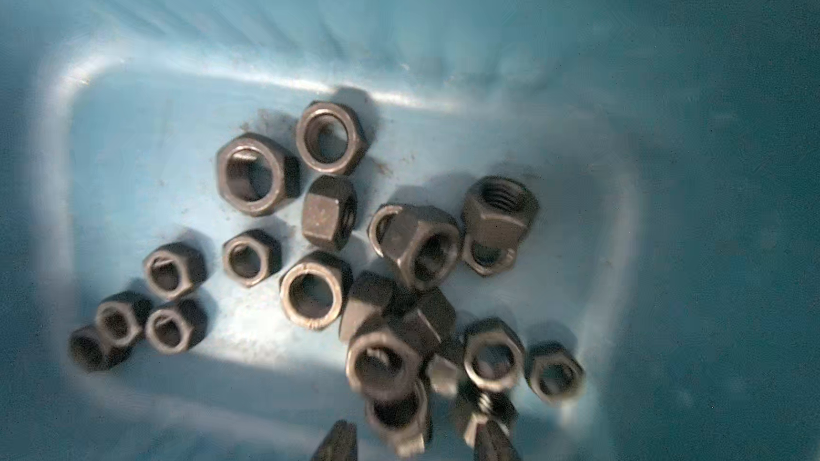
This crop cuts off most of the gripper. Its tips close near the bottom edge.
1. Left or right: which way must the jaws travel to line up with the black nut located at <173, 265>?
Left
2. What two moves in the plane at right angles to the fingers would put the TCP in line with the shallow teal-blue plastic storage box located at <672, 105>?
Right: 6.4 cm, up: 8.5 cm
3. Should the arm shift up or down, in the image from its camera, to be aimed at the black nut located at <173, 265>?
Up
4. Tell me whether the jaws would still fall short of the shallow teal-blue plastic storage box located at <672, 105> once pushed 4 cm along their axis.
Nope
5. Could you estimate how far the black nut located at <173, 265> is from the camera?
12.4 cm
